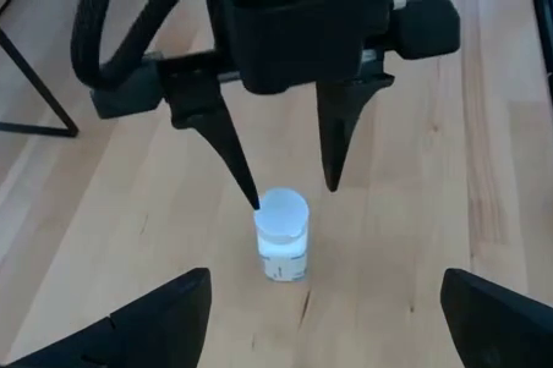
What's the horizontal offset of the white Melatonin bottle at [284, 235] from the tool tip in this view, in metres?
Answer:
Left 0.014 metres.
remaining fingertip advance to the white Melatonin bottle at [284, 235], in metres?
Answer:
0.162 metres.
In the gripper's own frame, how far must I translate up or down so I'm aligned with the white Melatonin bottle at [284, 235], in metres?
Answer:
Down 0.047 metres.
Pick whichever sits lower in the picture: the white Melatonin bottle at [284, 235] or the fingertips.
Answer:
The fingertips.
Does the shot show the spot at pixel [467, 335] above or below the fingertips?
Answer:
Below.
